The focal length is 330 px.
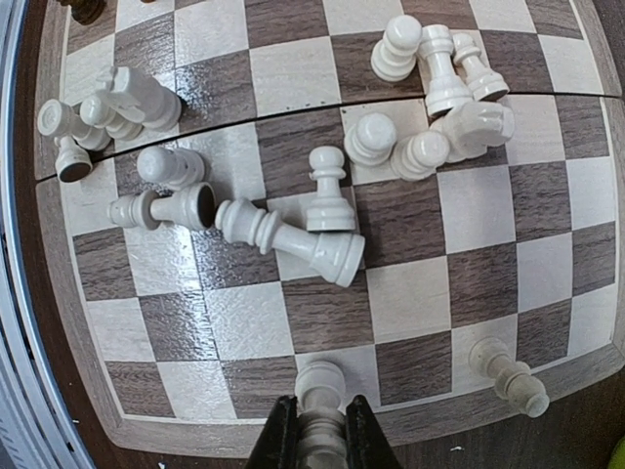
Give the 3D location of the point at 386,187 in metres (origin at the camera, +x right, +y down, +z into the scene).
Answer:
(0.024, -0.016, 0.113)

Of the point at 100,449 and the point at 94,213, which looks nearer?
the point at 94,213

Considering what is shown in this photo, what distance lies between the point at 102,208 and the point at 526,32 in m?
0.20

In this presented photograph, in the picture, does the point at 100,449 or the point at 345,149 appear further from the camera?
the point at 100,449

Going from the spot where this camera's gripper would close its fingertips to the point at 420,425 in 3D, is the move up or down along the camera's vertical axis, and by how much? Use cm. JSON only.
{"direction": "down", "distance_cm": 2.9}

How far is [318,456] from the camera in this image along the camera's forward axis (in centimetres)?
6.5

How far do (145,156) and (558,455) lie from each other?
0.29 metres

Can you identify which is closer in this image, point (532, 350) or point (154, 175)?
point (154, 175)

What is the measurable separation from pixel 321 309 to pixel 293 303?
0.41 inches

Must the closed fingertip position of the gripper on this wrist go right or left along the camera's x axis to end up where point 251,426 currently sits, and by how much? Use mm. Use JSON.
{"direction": "left", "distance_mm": 30}

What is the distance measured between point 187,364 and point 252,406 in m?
0.03

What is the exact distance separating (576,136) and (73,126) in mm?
200

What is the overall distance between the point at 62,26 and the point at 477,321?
0.24m

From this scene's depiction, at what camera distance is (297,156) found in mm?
113

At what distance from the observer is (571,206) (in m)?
0.11

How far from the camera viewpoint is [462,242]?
4.51 inches

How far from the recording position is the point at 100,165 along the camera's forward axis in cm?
11.6

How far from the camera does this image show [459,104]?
3.70 inches

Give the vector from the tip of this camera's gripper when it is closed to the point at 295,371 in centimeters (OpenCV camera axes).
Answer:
(-1.0, 0.0, 2.9)

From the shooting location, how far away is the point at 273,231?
0.335 ft

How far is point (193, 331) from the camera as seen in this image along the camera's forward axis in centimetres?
12.1

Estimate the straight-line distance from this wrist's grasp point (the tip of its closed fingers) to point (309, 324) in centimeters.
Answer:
3.4

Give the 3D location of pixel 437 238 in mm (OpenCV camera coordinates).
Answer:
(43, 2, 115)

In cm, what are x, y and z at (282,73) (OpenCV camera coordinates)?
(-1.3, -5.7, 11.1)

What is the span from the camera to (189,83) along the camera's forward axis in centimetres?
11.2

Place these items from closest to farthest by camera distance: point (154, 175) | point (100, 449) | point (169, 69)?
point (154, 175) < point (169, 69) < point (100, 449)

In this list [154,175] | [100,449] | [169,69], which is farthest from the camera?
[100,449]
